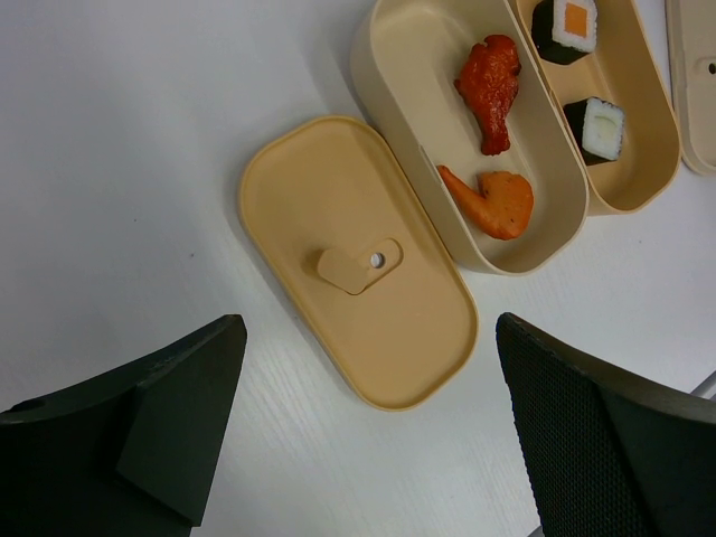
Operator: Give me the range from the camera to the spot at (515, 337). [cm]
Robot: 13.2 cm
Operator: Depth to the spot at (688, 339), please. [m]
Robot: 0.398 m
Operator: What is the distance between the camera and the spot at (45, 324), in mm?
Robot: 217 mm
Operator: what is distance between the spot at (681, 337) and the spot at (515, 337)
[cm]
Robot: 36.2 cm
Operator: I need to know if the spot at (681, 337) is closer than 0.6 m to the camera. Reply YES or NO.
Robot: YES
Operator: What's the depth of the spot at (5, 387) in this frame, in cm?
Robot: 21.1 cm
